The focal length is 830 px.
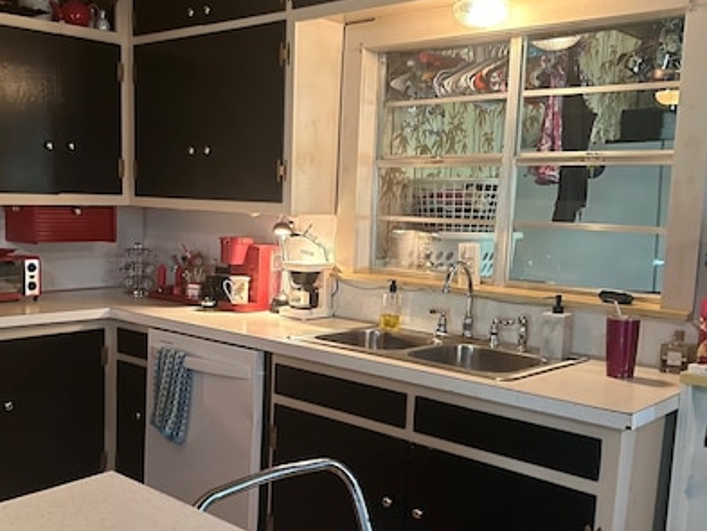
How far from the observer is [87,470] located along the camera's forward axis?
3397 millimetres

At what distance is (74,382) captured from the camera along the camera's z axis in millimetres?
3324

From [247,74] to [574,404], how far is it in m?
1.87

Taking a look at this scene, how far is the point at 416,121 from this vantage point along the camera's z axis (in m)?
3.29

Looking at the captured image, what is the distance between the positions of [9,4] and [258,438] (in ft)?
7.04

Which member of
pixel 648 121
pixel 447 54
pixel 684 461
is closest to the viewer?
pixel 684 461

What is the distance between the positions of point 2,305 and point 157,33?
1356 mm

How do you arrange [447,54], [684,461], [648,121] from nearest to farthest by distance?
[684,461] → [648,121] → [447,54]

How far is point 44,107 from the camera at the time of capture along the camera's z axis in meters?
3.45

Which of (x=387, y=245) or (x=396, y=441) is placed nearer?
(x=396, y=441)

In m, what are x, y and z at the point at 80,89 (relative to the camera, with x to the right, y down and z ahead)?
(-1.20, -0.78, 3.58)

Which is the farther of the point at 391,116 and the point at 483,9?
the point at 391,116

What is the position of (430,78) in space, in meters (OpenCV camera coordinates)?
(0.29, -0.71, 3.24)

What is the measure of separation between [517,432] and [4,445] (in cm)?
200

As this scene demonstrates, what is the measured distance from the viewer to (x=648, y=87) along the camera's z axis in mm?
2684

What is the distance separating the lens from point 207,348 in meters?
3.00

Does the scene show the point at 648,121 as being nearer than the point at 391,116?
Yes

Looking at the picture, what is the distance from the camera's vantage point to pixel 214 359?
2971 mm

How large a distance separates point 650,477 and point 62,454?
2.25 metres

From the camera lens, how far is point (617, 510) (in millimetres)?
2108

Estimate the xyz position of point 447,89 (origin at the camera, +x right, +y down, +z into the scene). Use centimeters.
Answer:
(34, -66, 318)

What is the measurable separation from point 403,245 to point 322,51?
0.82 meters

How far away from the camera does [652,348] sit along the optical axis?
8.65 feet
